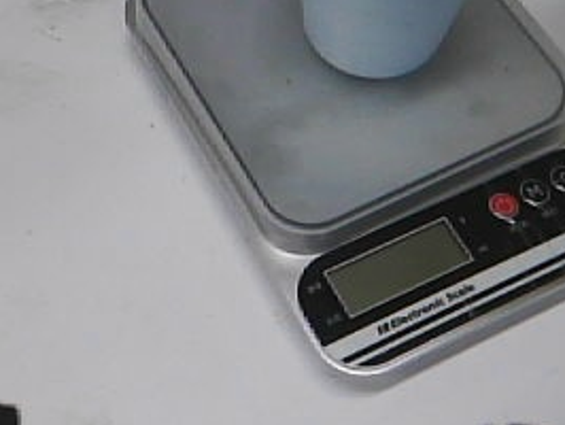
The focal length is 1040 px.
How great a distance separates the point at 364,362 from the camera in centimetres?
37.3

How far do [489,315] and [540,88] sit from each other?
9.6cm

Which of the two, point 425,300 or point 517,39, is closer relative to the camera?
point 425,300

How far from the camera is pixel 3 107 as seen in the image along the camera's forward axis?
0.45 meters

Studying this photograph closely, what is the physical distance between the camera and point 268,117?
40.4 cm

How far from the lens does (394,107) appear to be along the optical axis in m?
0.41

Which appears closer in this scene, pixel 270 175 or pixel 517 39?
pixel 270 175

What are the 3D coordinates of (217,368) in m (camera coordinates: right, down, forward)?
(-0.024, 0.059, 0.389)

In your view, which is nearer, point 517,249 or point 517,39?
point 517,249

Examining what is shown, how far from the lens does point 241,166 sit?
1.288 feet

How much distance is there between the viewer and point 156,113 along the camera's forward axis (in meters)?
0.45

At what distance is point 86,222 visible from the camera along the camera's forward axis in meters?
0.42

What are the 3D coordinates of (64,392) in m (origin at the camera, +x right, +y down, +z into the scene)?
(-0.081, 0.066, 0.382)

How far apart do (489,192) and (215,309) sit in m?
0.12

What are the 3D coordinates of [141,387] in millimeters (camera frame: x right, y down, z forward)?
(-53, 65, 384)

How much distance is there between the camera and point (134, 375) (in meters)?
0.39

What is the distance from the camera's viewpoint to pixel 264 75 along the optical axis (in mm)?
413

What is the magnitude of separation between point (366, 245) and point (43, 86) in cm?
16.1

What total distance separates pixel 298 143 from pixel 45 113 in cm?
11.7

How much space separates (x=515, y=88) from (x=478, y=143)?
31 mm

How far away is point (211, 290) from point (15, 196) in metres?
0.09
